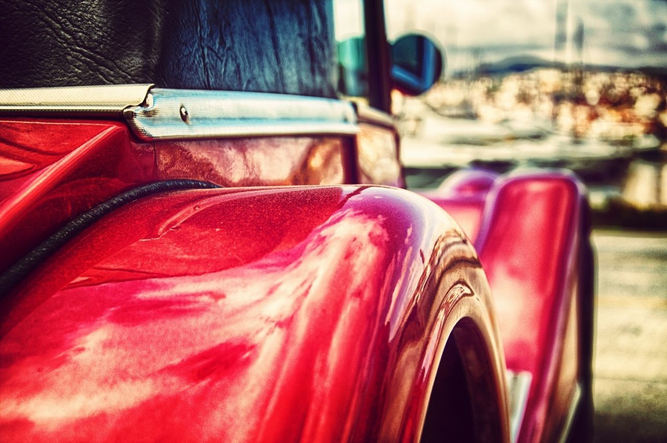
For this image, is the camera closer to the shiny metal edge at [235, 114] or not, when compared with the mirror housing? Yes.
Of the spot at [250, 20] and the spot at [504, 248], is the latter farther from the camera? Yes.
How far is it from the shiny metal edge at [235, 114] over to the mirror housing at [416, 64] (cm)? ~69.8 centimetres.
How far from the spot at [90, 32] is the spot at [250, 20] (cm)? ~21.9 centimetres.
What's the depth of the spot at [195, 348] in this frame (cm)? ~89.1 centimetres.
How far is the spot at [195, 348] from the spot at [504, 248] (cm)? ~75.5 centimetres.
